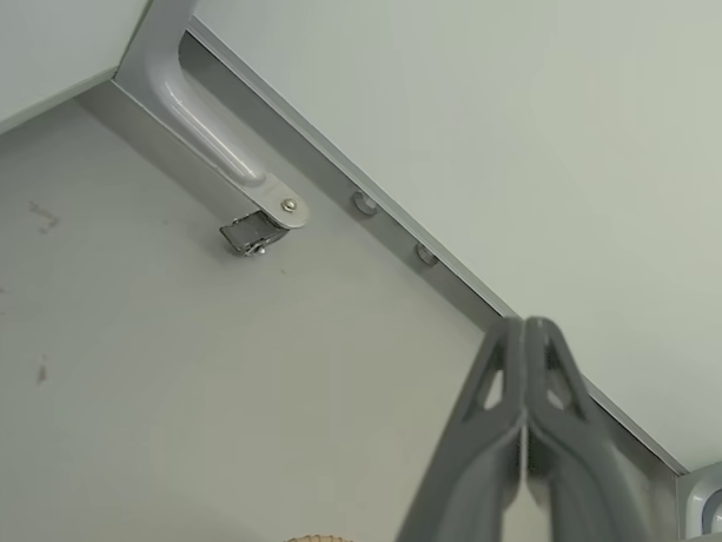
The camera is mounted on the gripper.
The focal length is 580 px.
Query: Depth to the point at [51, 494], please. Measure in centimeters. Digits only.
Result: 46.2
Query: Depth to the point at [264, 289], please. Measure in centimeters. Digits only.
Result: 65.5
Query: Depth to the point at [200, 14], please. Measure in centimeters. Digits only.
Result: 67.3
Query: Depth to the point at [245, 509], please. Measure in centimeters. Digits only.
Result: 52.6
